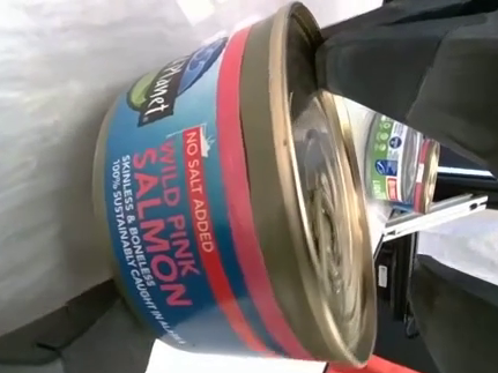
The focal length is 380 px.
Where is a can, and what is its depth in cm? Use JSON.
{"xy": [228, 188], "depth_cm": 7.0}
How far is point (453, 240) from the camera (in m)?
2.473
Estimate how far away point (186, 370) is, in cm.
14.7
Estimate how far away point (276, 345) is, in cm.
8.1
